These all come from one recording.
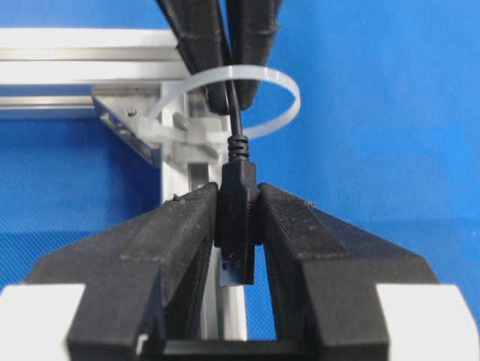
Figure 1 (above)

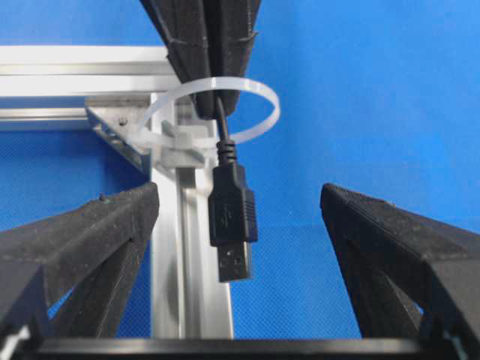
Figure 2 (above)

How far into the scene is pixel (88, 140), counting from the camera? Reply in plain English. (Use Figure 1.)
I'd say 22.4 cm.
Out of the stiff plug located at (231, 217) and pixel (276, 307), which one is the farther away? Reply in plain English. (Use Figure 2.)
My answer is pixel (276, 307).
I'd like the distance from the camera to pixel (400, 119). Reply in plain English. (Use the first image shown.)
Maybe 24.9 cm.
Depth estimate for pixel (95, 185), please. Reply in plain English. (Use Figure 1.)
Pixel (95, 185) sits about 21.4 cm away.
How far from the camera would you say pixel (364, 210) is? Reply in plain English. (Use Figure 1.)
The depth is 22.3 cm.
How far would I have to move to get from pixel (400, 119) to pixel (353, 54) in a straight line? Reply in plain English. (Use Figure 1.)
Roughly 4.6 cm in a straight line.
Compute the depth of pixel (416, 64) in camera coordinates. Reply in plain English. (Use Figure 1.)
The camera is 26.8 cm from pixel (416, 64).
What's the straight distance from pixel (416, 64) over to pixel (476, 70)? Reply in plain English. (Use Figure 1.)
About 3.6 cm.
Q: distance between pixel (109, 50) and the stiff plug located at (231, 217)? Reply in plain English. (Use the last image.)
My estimate is 11.8 cm.
